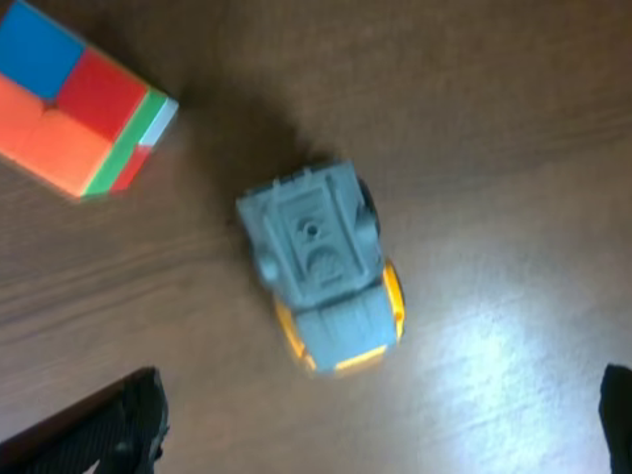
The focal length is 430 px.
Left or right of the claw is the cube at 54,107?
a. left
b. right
a
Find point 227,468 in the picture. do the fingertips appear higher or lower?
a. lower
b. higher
b
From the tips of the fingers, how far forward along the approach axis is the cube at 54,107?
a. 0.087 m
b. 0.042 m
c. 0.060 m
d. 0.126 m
a
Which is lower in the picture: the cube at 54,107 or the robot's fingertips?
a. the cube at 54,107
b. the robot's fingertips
b
